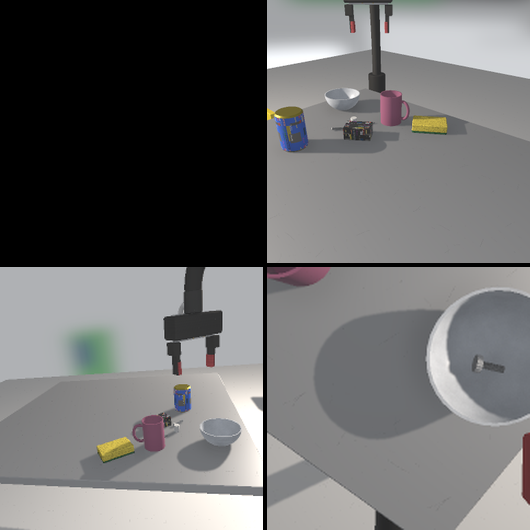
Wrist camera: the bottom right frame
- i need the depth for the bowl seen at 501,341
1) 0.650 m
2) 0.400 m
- 2)
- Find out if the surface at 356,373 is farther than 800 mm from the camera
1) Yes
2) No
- 2)
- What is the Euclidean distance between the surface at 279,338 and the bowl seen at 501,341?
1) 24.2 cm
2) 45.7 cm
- 1)
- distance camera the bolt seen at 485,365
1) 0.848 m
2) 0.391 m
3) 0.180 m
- 2)
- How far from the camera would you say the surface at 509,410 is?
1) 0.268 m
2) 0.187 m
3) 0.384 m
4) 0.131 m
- 3)
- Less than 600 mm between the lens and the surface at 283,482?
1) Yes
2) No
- 2)
